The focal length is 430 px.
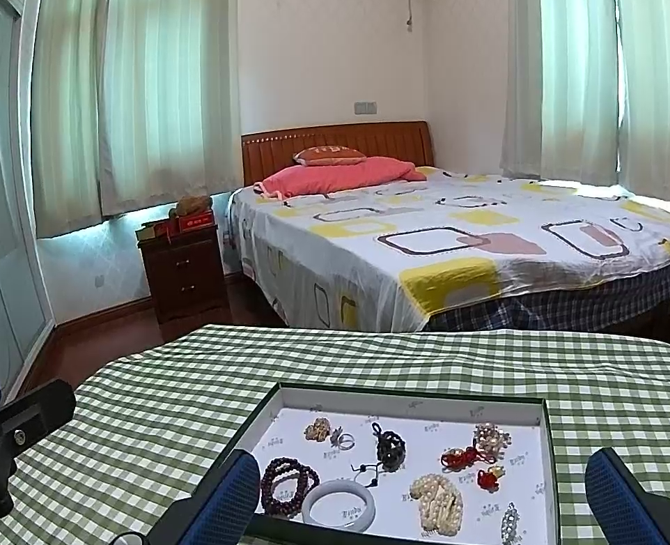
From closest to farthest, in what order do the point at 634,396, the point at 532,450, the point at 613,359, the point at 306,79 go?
the point at 532,450, the point at 634,396, the point at 613,359, the point at 306,79

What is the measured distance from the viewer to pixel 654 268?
1043 mm

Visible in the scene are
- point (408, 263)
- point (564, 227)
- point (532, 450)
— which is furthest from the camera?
point (564, 227)

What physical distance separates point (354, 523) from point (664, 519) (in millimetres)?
330

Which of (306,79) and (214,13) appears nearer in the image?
(214,13)

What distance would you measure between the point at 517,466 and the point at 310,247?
92.8 cm

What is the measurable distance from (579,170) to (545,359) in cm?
157.1

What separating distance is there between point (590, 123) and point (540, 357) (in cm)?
159.8

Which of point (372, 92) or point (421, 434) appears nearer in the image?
point (421, 434)

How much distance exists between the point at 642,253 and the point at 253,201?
1.81 metres

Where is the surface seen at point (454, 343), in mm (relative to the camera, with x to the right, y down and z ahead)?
(193, 115, 672)

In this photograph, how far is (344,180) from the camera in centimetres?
236.9

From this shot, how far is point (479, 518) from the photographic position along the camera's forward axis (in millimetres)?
320

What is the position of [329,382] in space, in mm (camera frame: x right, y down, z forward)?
(-10, 153, 593)

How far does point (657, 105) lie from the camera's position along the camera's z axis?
1.32 meters

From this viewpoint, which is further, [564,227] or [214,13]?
[214,13]

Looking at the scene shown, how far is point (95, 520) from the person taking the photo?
36.7 centimetres

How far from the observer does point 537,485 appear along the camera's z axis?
34.2 cm

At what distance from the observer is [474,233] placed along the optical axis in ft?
3.53

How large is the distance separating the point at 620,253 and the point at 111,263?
2676mm

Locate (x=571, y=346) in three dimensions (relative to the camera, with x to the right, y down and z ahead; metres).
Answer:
(0.381, 0.114, 0.614)

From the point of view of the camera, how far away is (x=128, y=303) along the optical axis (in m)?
2.58

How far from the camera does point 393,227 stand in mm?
1178
